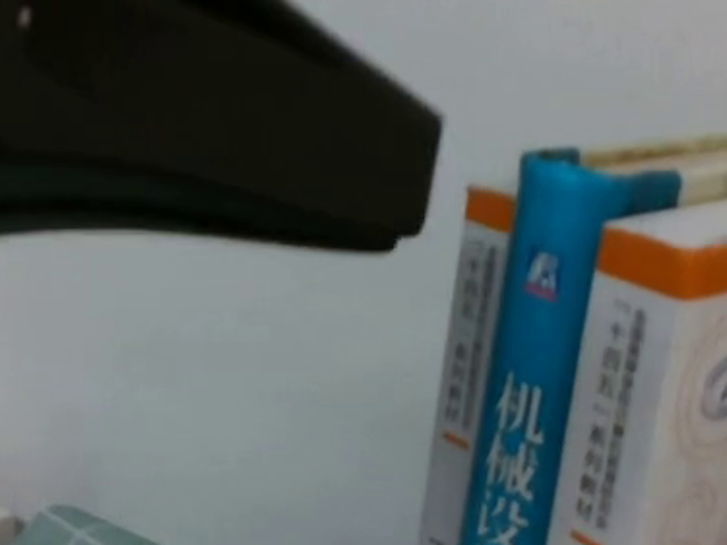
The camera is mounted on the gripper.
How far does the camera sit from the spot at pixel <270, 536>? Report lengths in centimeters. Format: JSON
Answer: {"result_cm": 57.0}
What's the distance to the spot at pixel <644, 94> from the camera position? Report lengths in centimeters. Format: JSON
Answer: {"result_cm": 39.3}
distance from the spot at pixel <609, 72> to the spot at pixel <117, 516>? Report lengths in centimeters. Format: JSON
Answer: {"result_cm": 39.2}
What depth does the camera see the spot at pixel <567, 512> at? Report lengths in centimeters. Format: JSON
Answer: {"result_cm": 18.7}
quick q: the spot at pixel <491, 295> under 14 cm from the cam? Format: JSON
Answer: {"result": false}
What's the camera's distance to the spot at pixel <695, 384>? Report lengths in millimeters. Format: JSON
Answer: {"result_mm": 178}
